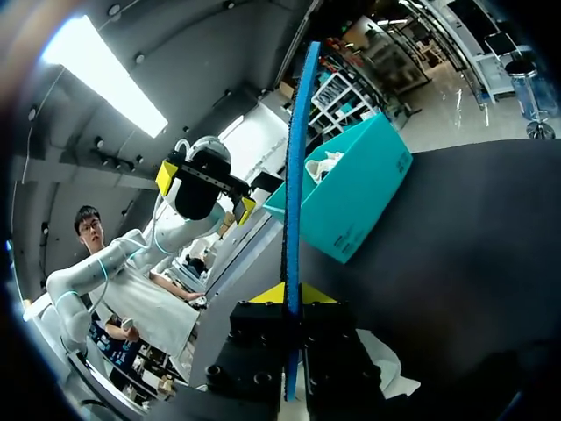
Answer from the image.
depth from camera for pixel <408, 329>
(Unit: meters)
approx. 0.150 m

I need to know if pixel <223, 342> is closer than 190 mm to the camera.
no

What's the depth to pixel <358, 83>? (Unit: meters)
approx. 2.284 m

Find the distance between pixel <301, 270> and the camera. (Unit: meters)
approx. 0.429 m

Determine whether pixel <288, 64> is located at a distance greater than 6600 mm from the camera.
no

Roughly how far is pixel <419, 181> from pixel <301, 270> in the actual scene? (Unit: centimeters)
approx. 33.0 cm

